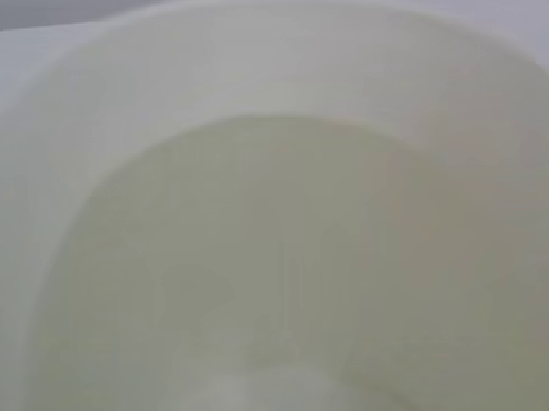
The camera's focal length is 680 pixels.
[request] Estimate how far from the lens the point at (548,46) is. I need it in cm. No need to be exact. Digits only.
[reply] 33
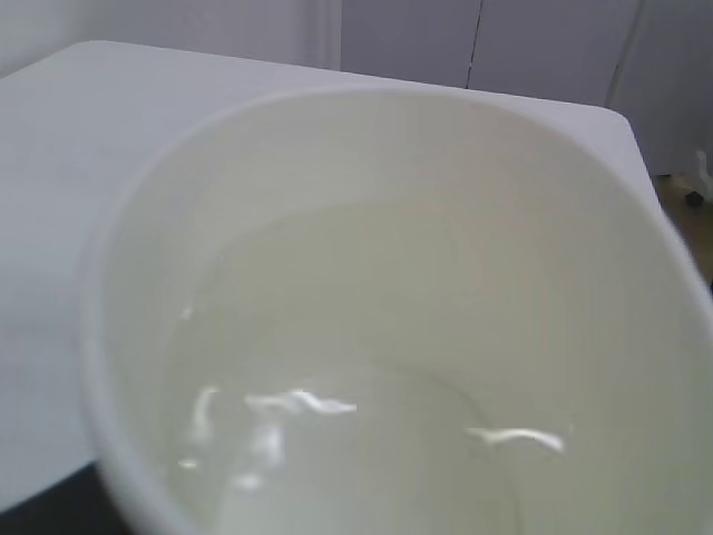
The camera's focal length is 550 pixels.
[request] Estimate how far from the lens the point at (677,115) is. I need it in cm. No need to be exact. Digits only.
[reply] 153
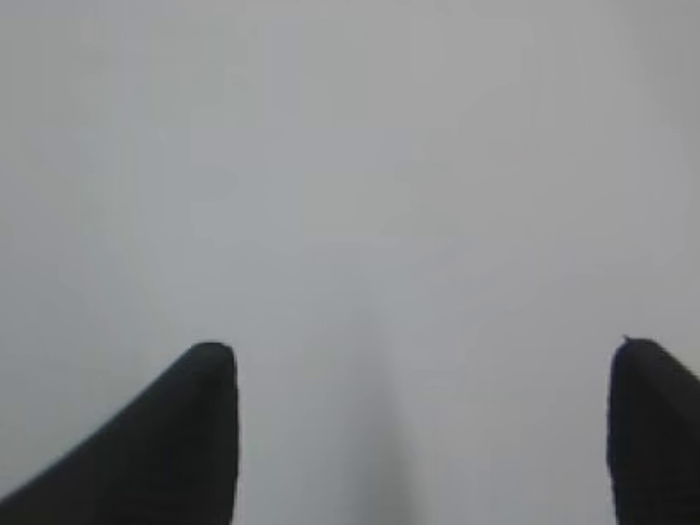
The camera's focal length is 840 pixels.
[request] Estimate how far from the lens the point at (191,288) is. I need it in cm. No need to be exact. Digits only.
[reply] 21
